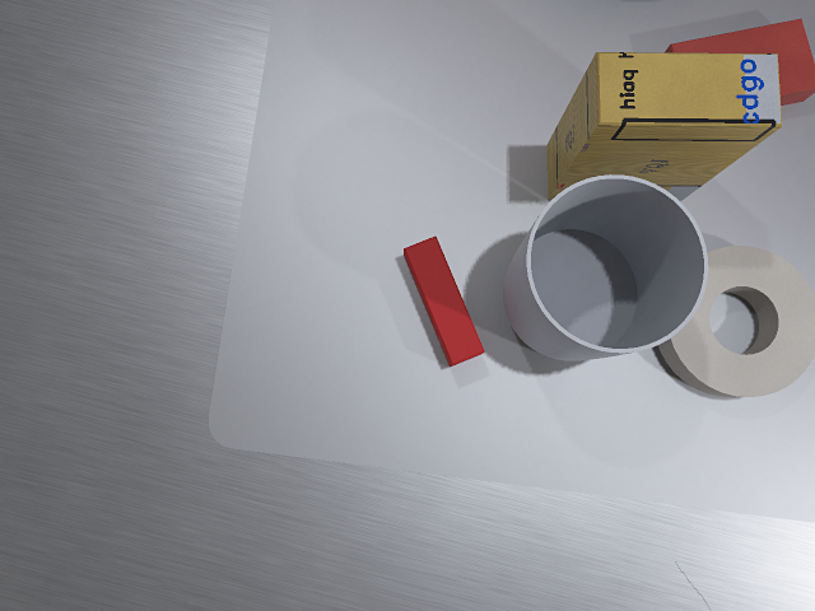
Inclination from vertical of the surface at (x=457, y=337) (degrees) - 90 degrees
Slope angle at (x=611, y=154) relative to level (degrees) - 90 degrees
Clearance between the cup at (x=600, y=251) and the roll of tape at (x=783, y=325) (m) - 0.009 m
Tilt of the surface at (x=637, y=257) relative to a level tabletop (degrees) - 88 degrees
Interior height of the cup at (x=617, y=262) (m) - 0.076 m
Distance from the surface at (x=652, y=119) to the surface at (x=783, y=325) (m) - 0.134 m
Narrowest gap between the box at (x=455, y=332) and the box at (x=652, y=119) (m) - 0.061 m
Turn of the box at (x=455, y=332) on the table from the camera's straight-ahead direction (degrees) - 20 degrees
